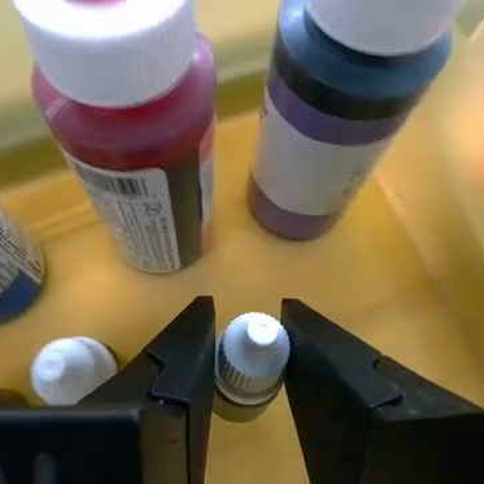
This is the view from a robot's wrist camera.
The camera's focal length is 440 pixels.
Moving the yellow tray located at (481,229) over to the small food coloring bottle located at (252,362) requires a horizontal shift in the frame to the left.
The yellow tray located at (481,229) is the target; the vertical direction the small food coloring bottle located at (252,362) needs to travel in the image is up.
